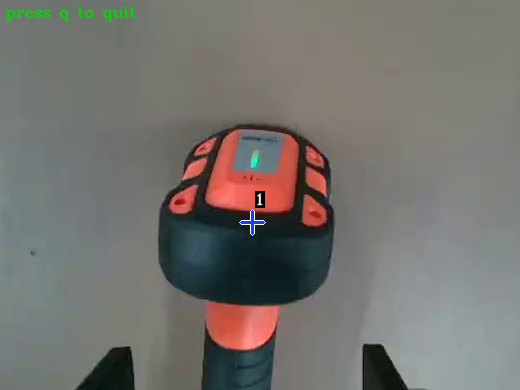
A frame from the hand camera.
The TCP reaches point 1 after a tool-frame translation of 2 mm to the right, 53 mm up and 13 mm back.
